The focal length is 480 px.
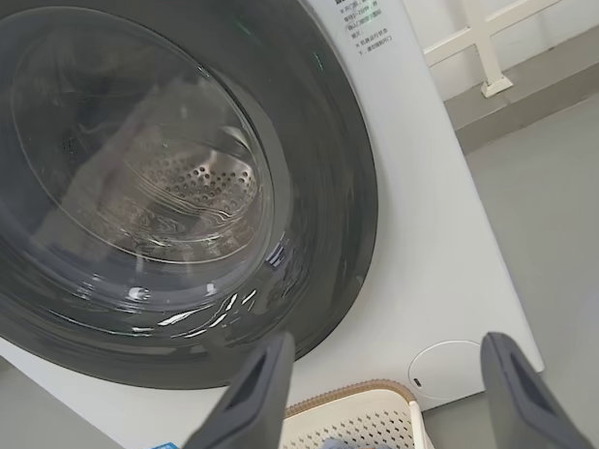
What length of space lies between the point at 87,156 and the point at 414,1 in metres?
0.94

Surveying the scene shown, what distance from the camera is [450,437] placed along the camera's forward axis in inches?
21.96

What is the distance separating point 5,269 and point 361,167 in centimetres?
38.4

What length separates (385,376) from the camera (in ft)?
1.85

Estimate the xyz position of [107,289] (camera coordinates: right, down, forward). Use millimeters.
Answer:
(-206, 72, 547)

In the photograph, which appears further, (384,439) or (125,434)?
(125,434)

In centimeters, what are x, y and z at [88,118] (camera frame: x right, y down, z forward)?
(-19.5, -9.8, 48.7)

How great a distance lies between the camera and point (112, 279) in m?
0.55

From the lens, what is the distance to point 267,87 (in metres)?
0.38

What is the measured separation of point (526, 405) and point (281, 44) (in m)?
0.32

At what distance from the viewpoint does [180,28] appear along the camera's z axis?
37.0cm

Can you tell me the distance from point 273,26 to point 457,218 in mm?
230

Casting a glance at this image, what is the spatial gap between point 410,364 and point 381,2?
1.258 ft

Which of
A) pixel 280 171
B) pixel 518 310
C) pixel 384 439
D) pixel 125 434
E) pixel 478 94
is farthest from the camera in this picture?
pixel 478 94

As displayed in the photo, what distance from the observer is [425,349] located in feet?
1.75

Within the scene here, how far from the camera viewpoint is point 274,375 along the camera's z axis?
3.61 inches

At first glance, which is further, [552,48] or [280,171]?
[552,48]

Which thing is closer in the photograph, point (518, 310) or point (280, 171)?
point (280, 171)

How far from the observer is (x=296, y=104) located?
37.6cm

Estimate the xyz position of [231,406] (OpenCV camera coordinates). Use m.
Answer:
(-0.012, 0.032, 0.085)

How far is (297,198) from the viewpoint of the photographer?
1.431ft

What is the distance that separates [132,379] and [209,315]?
0.13 metres

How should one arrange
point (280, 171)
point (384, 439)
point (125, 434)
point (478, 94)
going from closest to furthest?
point (280, 171) → point (384, 439) → point (125, 434) → point (478, 94)
